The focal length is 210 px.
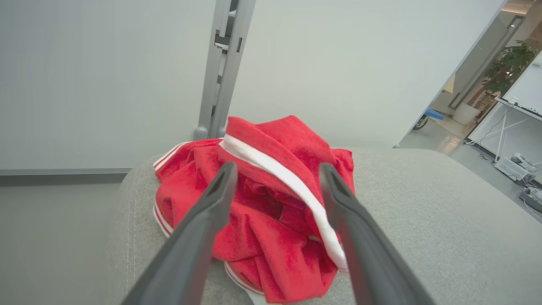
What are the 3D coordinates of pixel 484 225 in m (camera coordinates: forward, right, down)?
(0.415, 0.451, 0.155)

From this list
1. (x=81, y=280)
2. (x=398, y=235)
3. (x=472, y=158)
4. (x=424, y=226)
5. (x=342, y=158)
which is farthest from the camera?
(x=472, y=158)

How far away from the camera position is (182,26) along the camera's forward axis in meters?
0.45

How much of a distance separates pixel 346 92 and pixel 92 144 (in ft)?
2.59

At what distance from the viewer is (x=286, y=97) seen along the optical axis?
66.2cm

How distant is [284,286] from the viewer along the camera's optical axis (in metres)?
0.14

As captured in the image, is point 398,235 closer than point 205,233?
No

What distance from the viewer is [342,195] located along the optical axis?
0.08 meters

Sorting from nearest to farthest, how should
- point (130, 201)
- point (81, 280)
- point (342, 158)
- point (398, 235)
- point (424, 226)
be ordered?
point (342, 158) → point (130, 201) → point (398, 235) → point (424, 226) → point (81, 280)

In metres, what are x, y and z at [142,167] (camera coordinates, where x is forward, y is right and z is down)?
(0.313, -0.196, 0.025)

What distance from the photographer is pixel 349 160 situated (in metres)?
0.22

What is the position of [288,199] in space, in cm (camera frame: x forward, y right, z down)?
(17.6, 1.5, 4.0)

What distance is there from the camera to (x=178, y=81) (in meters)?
0.52

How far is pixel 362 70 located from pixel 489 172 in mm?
2804

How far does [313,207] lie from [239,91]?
502 mm

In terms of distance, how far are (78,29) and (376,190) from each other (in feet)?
2.13

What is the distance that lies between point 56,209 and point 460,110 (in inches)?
210.34

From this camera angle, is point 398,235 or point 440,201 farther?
point 440,201

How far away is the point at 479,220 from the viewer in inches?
16.79

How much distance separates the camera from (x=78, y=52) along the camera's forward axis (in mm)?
403

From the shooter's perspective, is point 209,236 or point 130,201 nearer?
point 209,236

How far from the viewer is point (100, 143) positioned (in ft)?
1.75

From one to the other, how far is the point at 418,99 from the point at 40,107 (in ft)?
4.18
